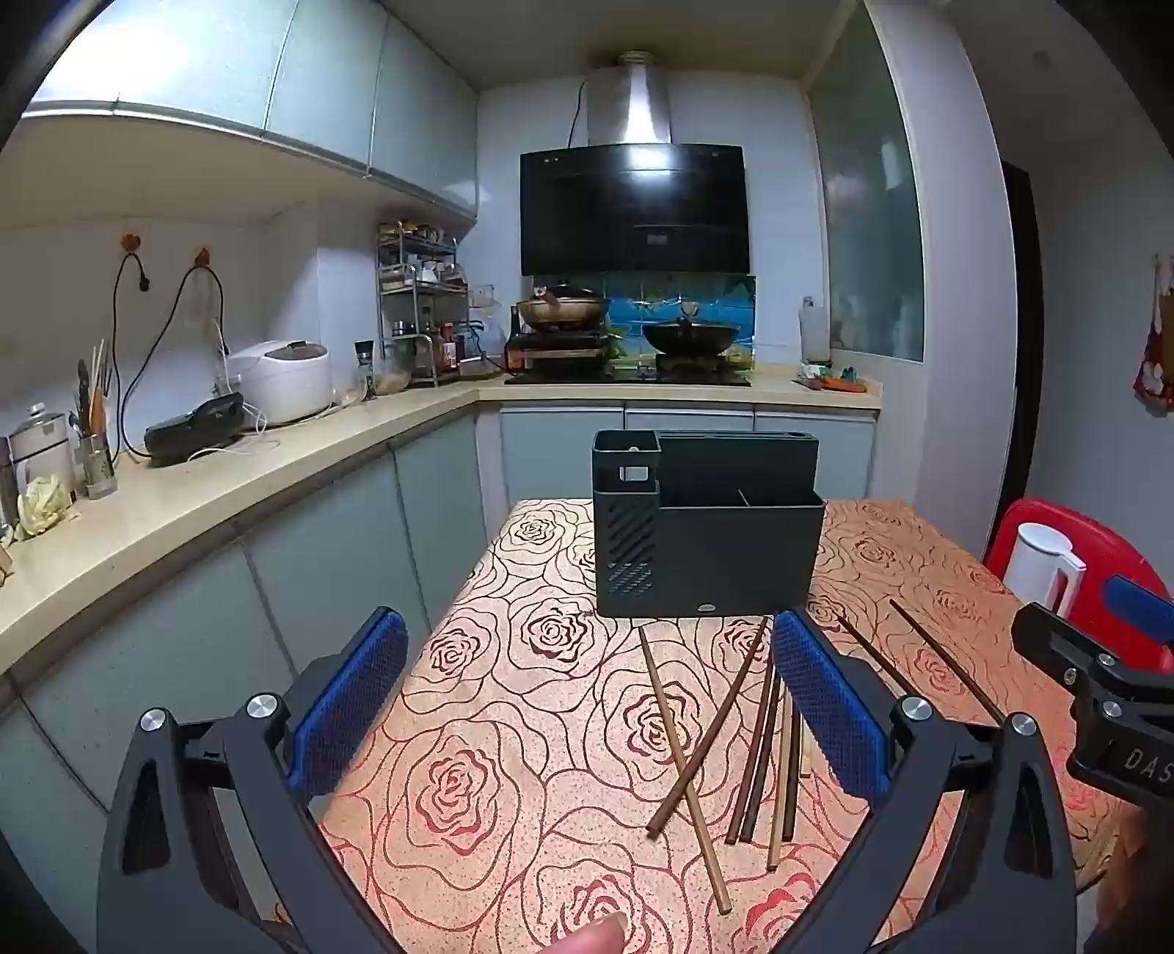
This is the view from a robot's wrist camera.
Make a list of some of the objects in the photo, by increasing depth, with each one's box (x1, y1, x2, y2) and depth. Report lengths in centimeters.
1. wooden chopstick: [766, 685, 798, 872]; 23.3 cm
2. dark gray utensil holder: [593, 431, 825, 618]; 37.8 cm
3. white rice cooker: [227, 341, 333, 426]; 89.7 cm
4. black wok: [643, 316, 738, 357]; 128.5 cm
5. metal spice rack: [375, 221, 469, 387]; 131.0 cm
6. black electric appliance: [520, 143, 750, 276]; 138.7 cm

